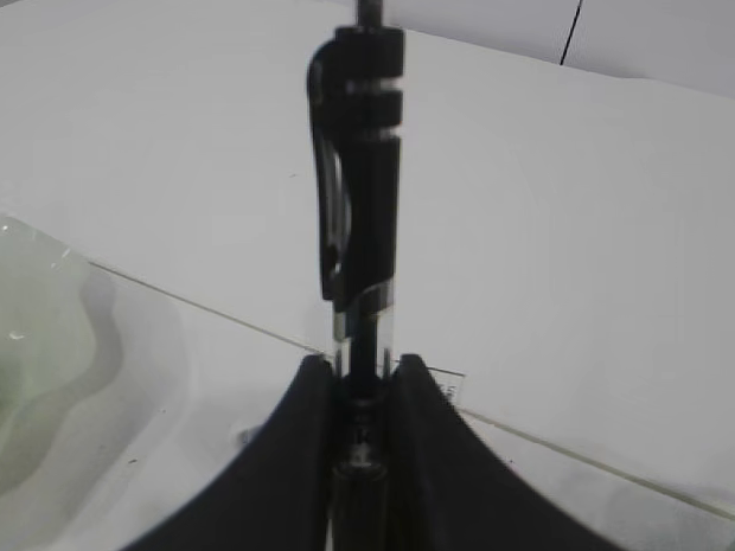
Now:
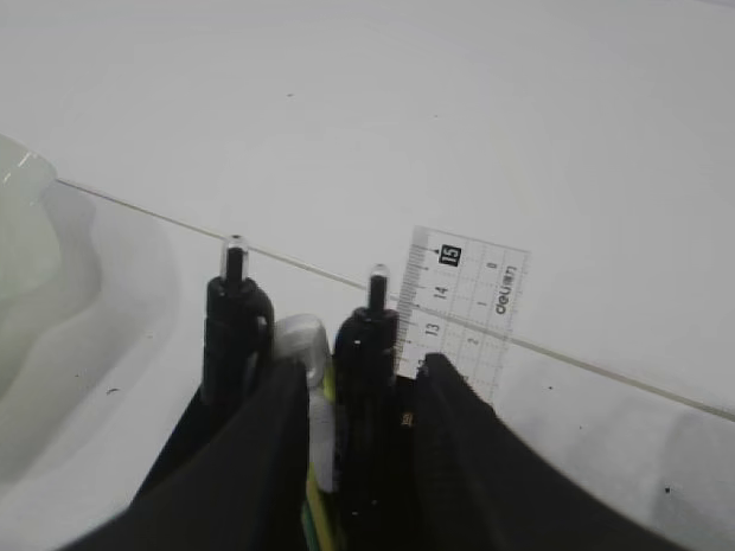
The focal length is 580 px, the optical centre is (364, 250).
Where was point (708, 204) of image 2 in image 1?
[656, 287]
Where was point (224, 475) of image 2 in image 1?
on the gripper
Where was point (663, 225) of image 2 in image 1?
[615, 308]
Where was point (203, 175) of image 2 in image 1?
[211, 256]
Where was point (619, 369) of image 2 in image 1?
[568, 444]
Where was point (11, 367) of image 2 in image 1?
[46, 440]
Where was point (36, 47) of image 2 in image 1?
[59, 126]
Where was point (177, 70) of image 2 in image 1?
[188, 150]
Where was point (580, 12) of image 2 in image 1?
[554, 93]
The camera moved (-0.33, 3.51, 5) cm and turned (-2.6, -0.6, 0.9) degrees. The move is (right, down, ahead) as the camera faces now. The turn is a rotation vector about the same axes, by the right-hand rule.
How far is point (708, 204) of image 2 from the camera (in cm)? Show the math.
Same point in image 1: (656, 287)
Lens distortion: small
With the camera's turn undone = (656, 287) rotated by (2.6, 0.6, -0.9) degrees = (663, 256)
Shift in y = 256 − 204 = 52 px
Pixels from centre = 256 − 250 = 6 px
Depth = (focal length × move down − pixels from centre × move ahead) / shift = (580 × 3.51 − 6 × 5) / 52 = (2035.8 − 30) / 52 = 2005.8 / 52 = 38.6 cm
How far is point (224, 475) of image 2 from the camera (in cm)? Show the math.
Same point in image 1: it moves with the camera, so can't triangulate
Depth ≈ 7.5 cm
